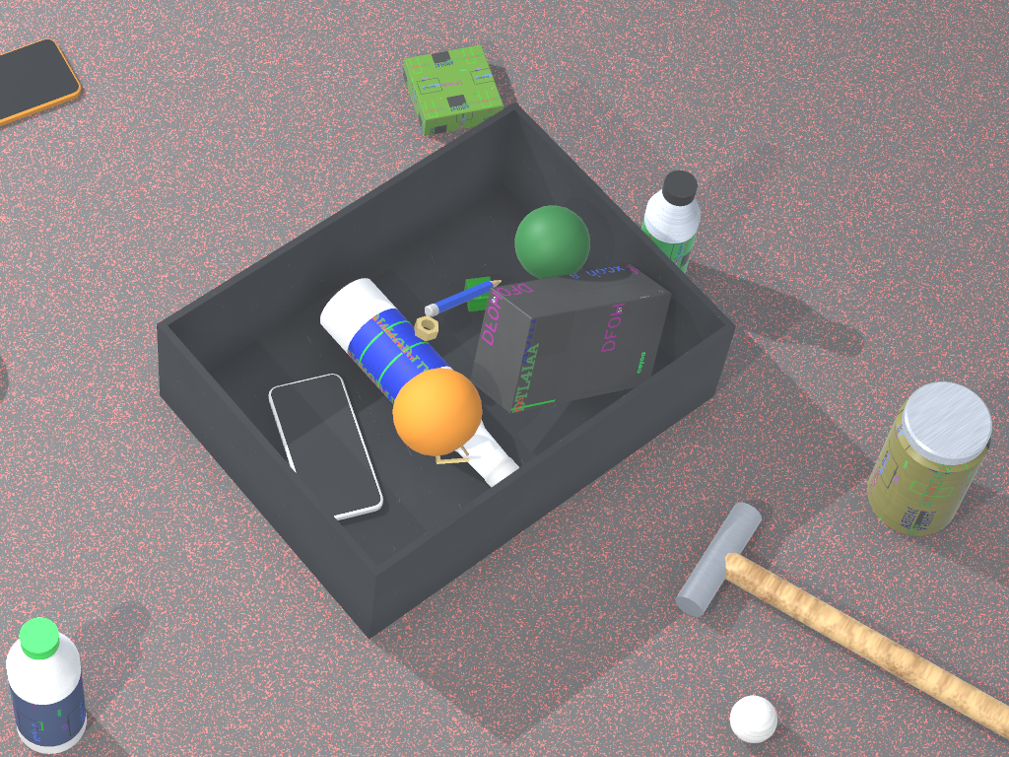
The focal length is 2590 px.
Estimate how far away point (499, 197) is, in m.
2.45
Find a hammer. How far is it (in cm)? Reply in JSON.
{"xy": [826, 620], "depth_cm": 222.5}
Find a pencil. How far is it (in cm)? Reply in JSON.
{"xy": [460, 298], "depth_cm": 232.9}
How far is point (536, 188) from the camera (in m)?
2.40
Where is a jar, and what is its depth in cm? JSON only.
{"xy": [929, 458], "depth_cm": 219.2}
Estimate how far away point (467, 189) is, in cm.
241.1
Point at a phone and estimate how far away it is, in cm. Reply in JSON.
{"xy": [326, 445], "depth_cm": 228.3}
